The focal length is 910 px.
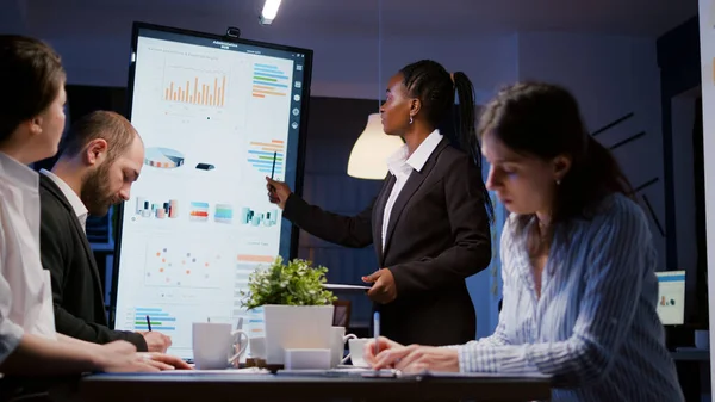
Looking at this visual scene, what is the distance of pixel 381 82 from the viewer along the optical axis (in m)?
6.85

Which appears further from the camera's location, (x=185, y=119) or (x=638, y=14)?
(x=638, y=14)

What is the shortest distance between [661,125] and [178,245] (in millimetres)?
4925

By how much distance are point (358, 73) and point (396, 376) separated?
5.67m

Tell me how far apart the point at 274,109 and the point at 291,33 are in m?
3.50

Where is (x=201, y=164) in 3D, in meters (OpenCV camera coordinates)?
(-0.56, -0.13, 3.29)

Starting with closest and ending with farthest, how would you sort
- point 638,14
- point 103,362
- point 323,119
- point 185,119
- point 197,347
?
1. point 103,362
2. point 197,347
3. point 185,119
4. point 638,14
5. point 323,119

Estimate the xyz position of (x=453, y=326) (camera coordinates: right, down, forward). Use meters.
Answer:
(0.30, 0.39, 2.81)

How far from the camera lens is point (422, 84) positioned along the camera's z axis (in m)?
3.13

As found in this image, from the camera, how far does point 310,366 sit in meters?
1.59

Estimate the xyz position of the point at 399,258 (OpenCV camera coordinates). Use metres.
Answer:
(0.14, 0.18, 2.92)

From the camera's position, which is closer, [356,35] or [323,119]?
[356,35]

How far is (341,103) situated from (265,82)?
5630mm

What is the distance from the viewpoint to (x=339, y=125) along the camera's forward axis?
988 cm

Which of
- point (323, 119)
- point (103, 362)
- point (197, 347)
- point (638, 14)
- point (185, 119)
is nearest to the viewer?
point (103, 362)

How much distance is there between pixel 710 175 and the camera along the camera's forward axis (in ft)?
11.7

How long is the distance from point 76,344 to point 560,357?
822 millimetres

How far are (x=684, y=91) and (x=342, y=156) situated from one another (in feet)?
15.5

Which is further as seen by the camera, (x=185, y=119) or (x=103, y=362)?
(x=185, y=119)

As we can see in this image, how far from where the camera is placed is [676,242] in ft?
22.7

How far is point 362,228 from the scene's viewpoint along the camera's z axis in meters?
3.37

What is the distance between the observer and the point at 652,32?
23.0 feet

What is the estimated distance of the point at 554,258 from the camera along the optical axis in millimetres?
1677
